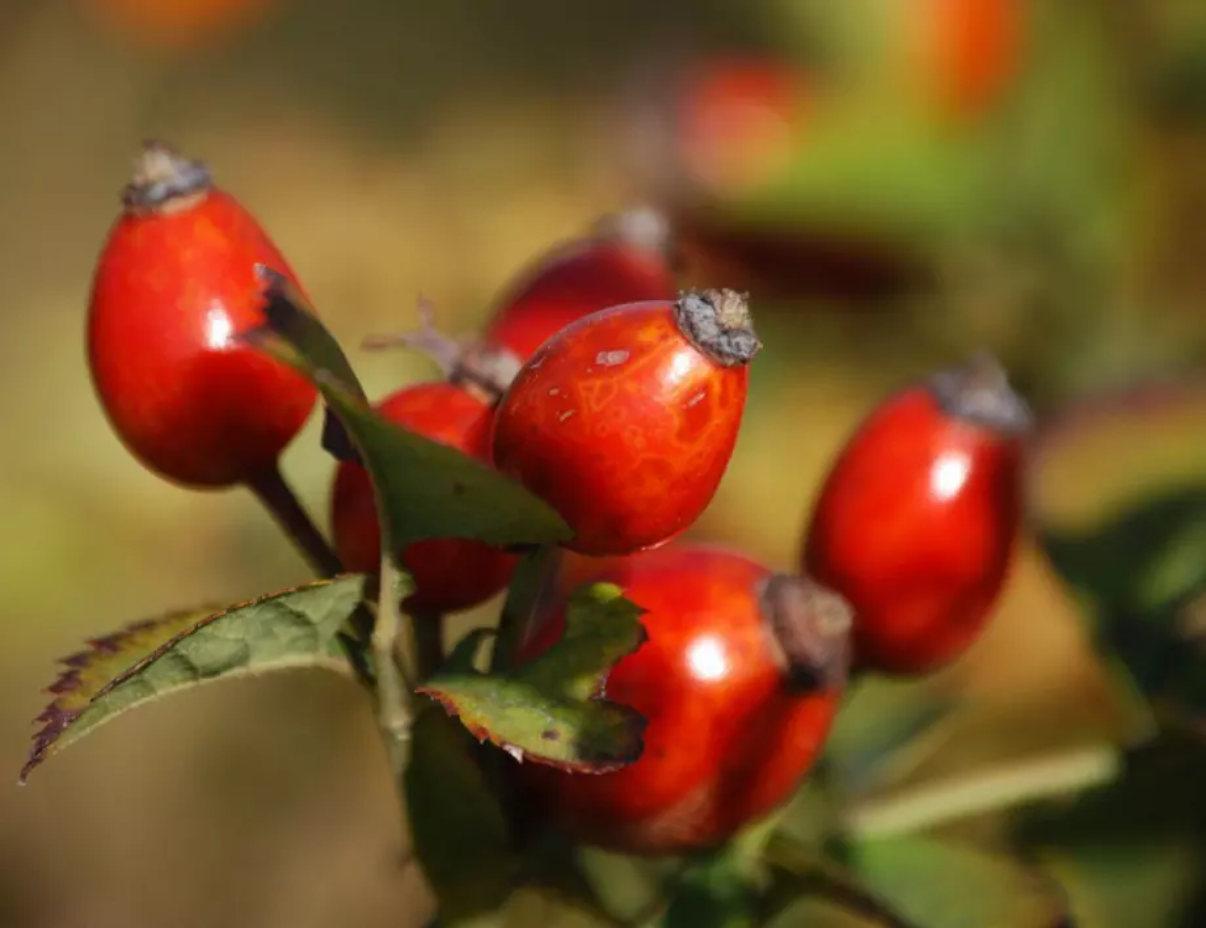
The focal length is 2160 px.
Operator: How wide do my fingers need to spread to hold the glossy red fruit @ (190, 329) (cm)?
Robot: About 1.3 centimetres
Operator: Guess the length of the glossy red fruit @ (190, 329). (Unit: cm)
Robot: About 2.0 centimetres
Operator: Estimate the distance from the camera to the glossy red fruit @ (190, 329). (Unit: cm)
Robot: About 12.6 centimetres
